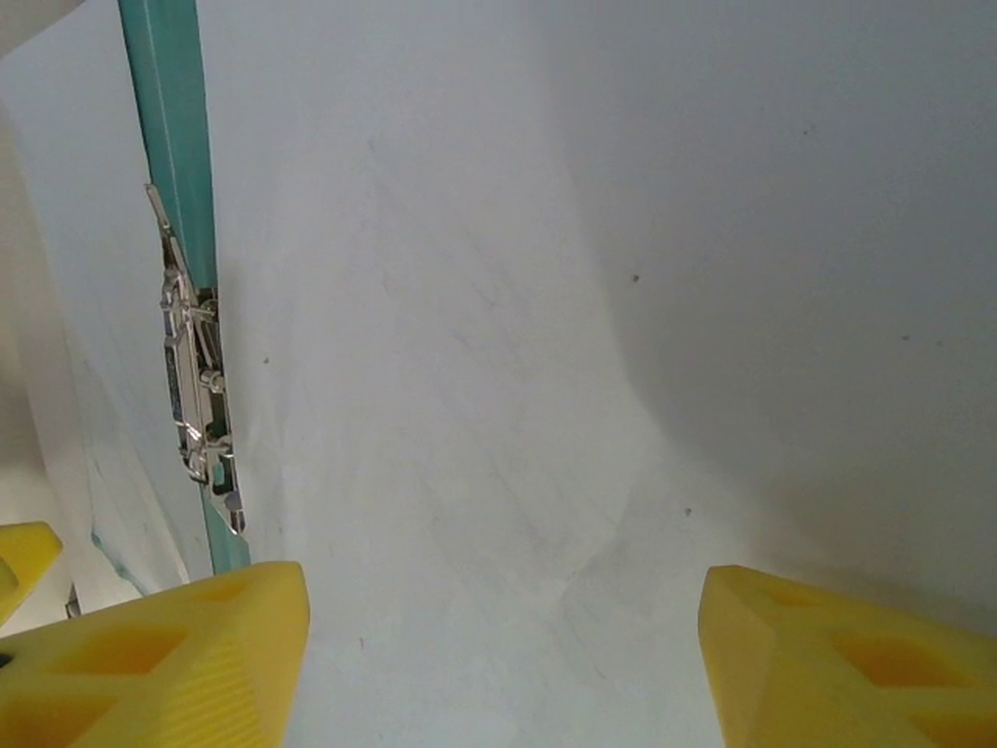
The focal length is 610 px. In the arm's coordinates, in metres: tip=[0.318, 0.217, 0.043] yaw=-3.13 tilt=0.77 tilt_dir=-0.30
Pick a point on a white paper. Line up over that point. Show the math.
White paper: pixel (608, 295)
Spot straight below the gripper: (604, 529)
Offset right in the picture: about -0.002 m
Offset up in the picture: about 0.043 m
Picture right, in the arm's axes = (cos(yaw), sin(yaw)) = (cos(-3.13), sin(-3.13)) = (-1.000, -0.012)
Picture up, in the arm's axes = (-sin(yaw), cos(yaw)) = (0.012, -1.000)
Move = offset right * picture right + offset up * picture up = -0.002 * (-1.000, -0.012) + 0.043 * (0.012, -1.000) = (0.003, -0.043) m
Goal = tip + move = (0.318, 0.217) + (0.003, -0.043) = (0.321, 0.174) m
Distance to move = sqrt(0.003^2 + (-0.043)^2) = 0.043 m
Already lined up (within 0.02 m)? 0.043 >= 0.02, so no
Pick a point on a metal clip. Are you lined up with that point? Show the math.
Metal clip: pixel (192, 346)
Spot straight below the gripper: (604, 529)
Offset right in the picture: about -0.154 m
Offset up in the picture: about 0.014 m
Picture right, in the arm's axes = (cos(yaw), sin(yaw)) = (cos(-3.13), sin(-3.13)) = (-1.000, -0.012)
Picture up, in the arm's axes = (-sin(yaw), cos(yaw)) = (0.012, -1.000)
Move = offset right * picture right + offset up * picture up = -0.154 * (-1.000, -0.012) + 0.014 * (0.012, -1.000) = (0.154, -0.012) m
Goal = tip + move = (0.318, 0.217) + (0.154, -0.012) = (0.472, 0.205) m
Distance to move = sqrt(0.154^2 + (-0.012)^2) = 0.154 m
Lined up (within 0.02 m)? 0.154 >= 0.02, so no
